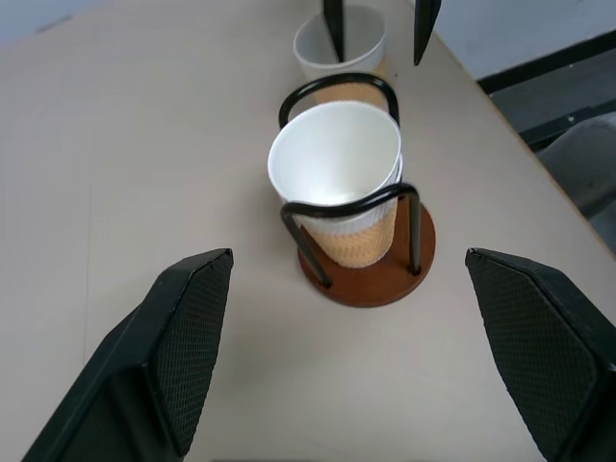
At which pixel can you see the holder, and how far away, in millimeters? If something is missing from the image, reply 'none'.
(366, 279), 267 millimetres
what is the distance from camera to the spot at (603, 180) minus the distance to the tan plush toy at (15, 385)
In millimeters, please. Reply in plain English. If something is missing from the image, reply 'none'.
none
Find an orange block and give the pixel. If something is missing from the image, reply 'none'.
none
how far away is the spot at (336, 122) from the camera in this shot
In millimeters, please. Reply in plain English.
I'd estimate 223 millimetres.
